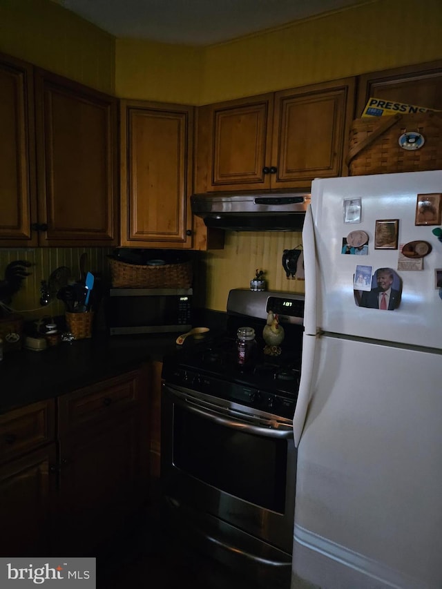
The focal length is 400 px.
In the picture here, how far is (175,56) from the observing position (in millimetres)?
2055

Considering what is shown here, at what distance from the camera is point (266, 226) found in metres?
2.01

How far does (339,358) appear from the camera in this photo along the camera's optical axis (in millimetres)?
1285

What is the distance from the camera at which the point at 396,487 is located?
4.08 feet

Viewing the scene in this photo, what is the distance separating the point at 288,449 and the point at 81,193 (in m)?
1.47

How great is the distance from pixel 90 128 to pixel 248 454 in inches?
65.3

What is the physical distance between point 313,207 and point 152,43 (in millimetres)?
1390

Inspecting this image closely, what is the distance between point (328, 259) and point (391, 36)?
1.03 meters

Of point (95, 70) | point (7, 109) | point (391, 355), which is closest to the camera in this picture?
point (391, 355)

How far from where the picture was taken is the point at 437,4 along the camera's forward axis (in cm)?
151

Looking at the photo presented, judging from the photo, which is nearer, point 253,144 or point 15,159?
point 15,159

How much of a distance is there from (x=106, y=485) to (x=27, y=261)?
114cm

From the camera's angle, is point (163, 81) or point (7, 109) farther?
point (163, 81)

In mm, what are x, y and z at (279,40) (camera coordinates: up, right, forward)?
(1167, 268, 1852)

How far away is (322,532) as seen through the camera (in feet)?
4.54

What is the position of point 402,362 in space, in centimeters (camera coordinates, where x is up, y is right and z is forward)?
(-20, 53, 118)

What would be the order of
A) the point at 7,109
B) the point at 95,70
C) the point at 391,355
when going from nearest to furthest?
the point at 391,355 → the point at 7,109 → the point at 95,70

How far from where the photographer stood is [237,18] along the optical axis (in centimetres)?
180

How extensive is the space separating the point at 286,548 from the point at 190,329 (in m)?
1.17

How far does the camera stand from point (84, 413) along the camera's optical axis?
1644mm

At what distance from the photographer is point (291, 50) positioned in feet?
5.99

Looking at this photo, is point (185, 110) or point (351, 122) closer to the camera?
point (351, 122)

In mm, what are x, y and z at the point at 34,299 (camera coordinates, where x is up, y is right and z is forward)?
(-25, -963, 2086)
